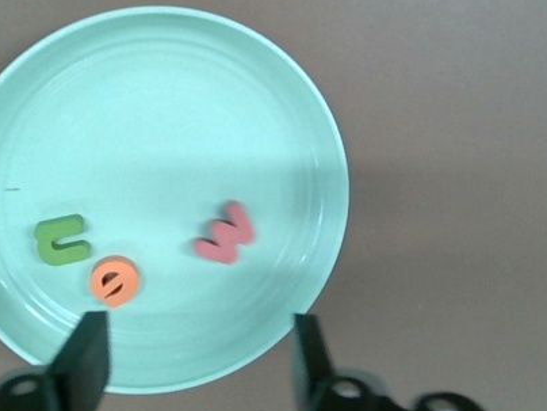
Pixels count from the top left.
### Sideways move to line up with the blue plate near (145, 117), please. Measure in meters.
0.035 meters left

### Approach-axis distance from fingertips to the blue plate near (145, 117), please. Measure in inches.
about 4.5 inches

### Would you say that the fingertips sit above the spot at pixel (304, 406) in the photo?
yes

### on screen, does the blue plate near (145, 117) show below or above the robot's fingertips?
above

